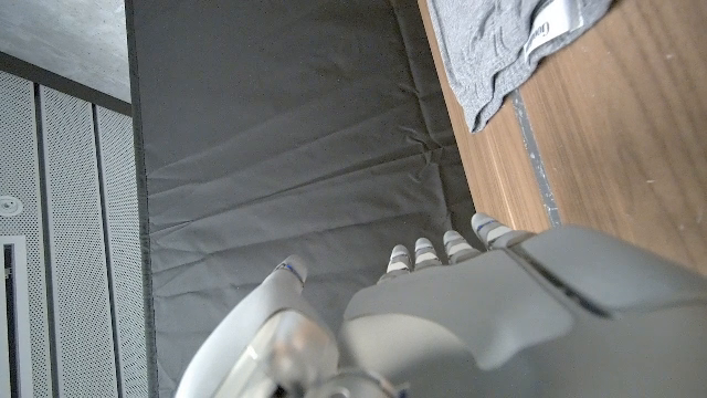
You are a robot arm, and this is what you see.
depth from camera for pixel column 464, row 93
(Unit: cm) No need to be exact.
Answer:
The depth of pixel column 464, row 93 is 32 centimeters.
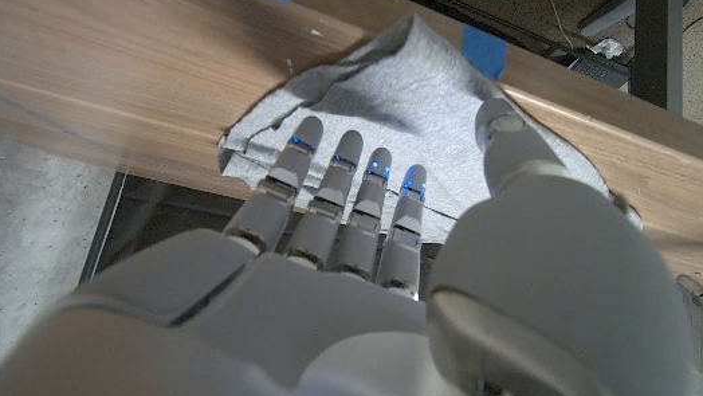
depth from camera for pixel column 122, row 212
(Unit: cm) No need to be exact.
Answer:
The depth of pixel column 122, row 212 is 78 centimeters.
